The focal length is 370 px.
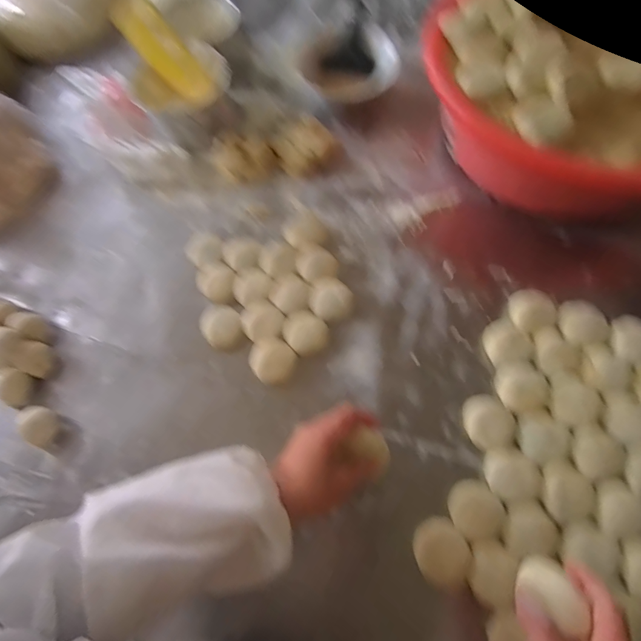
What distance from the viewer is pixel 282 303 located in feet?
1.691

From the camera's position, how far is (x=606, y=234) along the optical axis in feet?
1.698

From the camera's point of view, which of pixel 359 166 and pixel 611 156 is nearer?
pixel 611 156

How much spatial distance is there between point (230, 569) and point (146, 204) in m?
0.530

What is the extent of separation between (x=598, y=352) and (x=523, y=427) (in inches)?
5.28

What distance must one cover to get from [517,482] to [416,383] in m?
0.151

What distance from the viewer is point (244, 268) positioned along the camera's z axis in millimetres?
535

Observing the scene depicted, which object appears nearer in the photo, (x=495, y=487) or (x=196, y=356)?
(x=495, y=487)

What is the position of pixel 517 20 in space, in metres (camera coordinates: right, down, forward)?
(0.256, -0.390, 0.484)

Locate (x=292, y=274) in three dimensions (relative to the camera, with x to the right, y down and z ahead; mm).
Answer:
(-40, -66, 533)

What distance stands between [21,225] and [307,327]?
51.4 centimetres

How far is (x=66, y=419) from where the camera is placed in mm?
486

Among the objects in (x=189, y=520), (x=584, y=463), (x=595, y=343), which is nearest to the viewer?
(x=189, y=520)

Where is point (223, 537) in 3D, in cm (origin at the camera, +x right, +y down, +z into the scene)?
(-7.5, 16.9, 28.9)

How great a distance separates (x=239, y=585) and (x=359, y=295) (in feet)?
1.161

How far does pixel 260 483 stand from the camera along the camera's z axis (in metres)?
0.304

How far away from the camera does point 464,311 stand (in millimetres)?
503

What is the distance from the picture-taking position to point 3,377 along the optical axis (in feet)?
1.609

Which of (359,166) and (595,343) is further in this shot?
(359,166)

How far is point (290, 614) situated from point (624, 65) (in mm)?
900

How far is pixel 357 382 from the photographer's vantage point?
47.9 cm

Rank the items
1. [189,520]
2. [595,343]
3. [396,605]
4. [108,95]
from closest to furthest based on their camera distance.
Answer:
[189,520], [595,343], [396,605], [108,95]

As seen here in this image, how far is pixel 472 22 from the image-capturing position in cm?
49.0
